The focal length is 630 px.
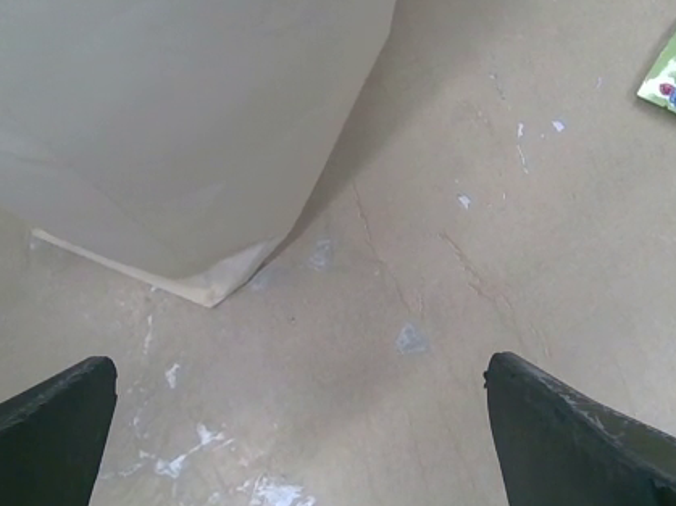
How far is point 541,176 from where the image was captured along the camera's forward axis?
1.185 feet

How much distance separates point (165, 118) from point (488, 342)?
21.8 cm

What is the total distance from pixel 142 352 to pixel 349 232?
0.443 feet

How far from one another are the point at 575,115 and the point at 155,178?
251 mm

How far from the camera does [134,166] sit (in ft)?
0.731

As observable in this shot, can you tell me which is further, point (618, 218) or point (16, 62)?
point (618, 218)

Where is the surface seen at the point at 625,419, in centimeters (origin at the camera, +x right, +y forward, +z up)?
(4.6, 10.0, -2.7)

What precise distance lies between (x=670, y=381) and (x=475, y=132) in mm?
174

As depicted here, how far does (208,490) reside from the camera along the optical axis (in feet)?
1.103

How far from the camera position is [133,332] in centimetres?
35.5

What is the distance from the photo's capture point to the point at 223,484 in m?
0.336

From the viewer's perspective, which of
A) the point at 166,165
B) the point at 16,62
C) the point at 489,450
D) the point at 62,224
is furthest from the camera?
the point at 489,450

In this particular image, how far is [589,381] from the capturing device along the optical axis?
13.31 inches

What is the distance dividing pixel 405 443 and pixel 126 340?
6.54 inches

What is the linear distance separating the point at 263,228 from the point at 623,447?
9.74 inches

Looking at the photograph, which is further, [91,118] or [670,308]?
[670,308]

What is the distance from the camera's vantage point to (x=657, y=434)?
0.307ft

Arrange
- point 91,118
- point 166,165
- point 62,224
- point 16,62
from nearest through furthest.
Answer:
point 16,62 → point 91,118 → point 166,165 → point 62,224

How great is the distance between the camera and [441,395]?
0.340 m

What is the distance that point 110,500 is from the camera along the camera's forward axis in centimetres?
33.7

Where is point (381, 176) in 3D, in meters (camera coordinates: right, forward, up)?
(0.025, 0.366, 0.044)

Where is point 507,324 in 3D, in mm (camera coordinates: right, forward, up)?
(93, 346, -40)
